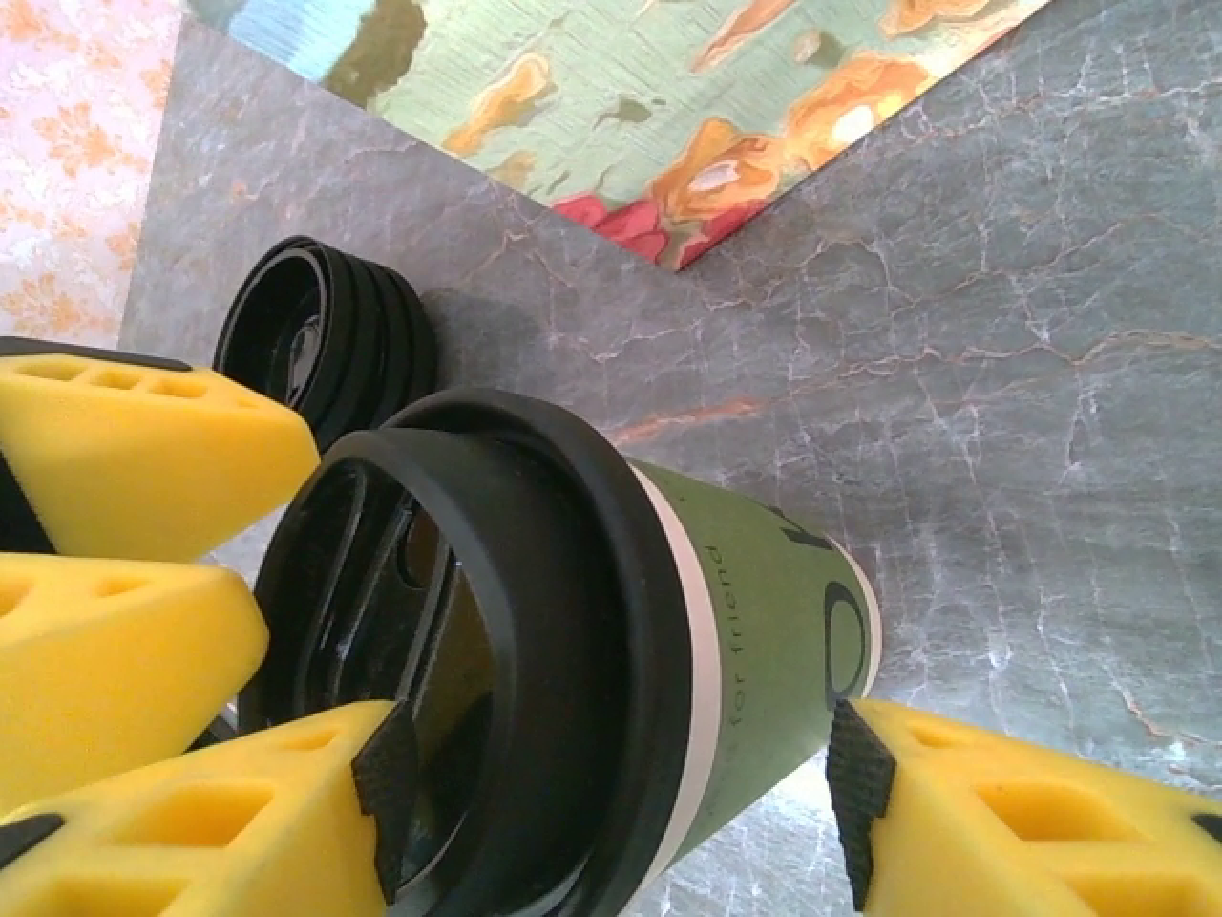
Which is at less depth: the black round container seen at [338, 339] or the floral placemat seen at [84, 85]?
black round container
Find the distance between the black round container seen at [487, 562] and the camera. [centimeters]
9.4
